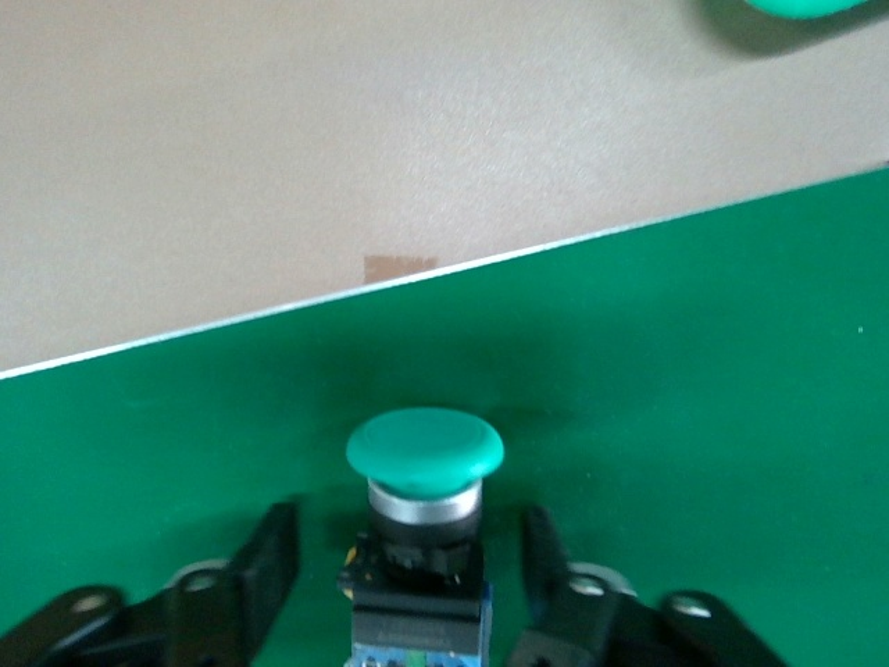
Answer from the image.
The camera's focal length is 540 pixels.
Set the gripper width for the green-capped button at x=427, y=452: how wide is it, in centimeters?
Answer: 3.8 cm.
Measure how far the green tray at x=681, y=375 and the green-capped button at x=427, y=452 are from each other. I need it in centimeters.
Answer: 7.1 cm.
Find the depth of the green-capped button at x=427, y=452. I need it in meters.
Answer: 0.126 m.
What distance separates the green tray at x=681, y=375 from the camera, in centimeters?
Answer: 14.3 cm.
